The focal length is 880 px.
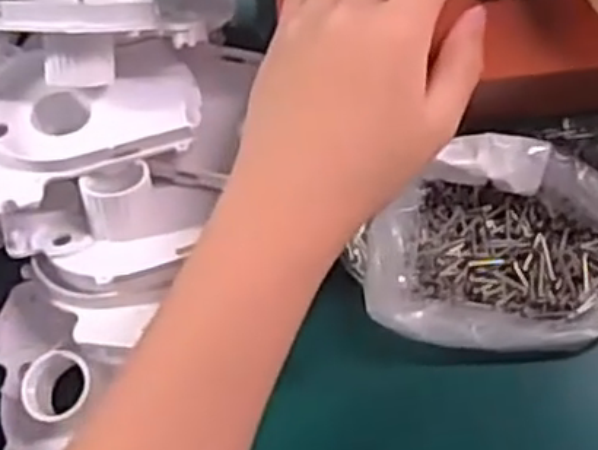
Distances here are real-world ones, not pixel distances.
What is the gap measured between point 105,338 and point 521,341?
6.57 inches

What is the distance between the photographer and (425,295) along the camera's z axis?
1.248ft

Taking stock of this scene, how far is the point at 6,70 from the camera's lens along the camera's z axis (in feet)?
1.241

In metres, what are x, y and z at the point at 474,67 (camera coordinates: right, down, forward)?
(0.068, -0.060, 0.331)

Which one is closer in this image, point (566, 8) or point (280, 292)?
point (280, 292)

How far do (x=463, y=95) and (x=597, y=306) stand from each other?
11.1 cm

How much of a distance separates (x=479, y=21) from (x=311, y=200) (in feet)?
0.334

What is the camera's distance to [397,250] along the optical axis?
36.9 cm

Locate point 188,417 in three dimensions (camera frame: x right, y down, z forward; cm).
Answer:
(-3.4, 6.1, 30.0)

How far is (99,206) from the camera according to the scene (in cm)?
36.7

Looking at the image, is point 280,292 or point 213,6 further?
point 213,6

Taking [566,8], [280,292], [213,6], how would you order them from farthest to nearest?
1. [213,6]
2. [566,8]
3. [280,292]

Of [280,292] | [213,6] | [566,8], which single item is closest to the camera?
[280,292]

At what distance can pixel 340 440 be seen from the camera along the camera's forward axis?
0.371m

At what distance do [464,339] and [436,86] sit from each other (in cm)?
10.8

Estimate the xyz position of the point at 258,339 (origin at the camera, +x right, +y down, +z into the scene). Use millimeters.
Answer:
(-13, 38, 309)

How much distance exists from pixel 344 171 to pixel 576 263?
0.128m

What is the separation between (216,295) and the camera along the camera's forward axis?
30.4 cm

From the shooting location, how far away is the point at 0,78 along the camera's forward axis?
376 mm

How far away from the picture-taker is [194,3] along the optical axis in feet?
1.392

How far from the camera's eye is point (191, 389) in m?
0.300

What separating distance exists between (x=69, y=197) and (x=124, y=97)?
4.8 centimetres
